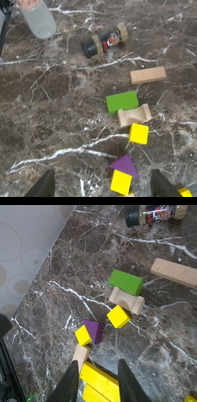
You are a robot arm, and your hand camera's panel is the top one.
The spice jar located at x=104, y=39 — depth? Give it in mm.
About 307 millimeters from the camera.
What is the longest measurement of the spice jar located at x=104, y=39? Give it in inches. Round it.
About 4 inches, I think.
